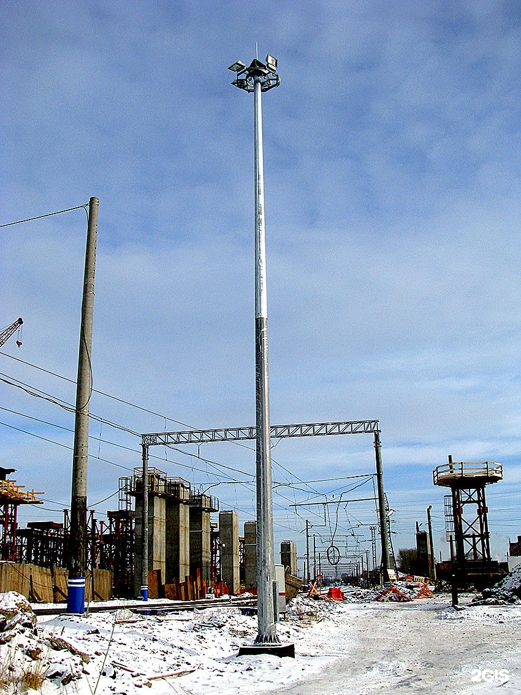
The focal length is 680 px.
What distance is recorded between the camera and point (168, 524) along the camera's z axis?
45.3 m

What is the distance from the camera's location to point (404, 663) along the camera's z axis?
12.8m

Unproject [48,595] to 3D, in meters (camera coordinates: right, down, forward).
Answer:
(-8.72, 10.16, 27.78)

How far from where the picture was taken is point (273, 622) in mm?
13781

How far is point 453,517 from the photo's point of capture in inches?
1652

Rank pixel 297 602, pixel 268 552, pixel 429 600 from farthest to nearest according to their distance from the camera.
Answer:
1. pixel 429 600
2. pixel 297 602
3. pixel 268 552

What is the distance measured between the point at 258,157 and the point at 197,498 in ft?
123

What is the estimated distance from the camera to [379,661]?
1337 centimetres

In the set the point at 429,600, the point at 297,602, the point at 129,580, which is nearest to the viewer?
the point at 297,602

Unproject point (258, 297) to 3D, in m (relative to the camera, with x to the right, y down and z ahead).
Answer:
(-0.05, -1.15, 15.70)

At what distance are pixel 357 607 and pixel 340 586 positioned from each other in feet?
145

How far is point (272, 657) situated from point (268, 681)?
177 cm

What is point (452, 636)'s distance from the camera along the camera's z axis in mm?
18297

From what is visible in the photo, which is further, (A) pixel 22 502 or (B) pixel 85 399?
(A) pixel 22 502

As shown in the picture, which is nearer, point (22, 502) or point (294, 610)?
point (294, 610)

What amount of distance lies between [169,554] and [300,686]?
3570cm

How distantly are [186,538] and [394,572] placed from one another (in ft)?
48.9

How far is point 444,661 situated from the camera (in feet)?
41.7

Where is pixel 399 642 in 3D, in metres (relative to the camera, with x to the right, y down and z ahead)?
(3.59, 7.58, 17.41)

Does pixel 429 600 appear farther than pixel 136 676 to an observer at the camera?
Yes

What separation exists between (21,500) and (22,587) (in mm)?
21439

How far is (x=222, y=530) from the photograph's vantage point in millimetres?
46188

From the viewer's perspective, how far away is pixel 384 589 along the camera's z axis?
43.5 metres
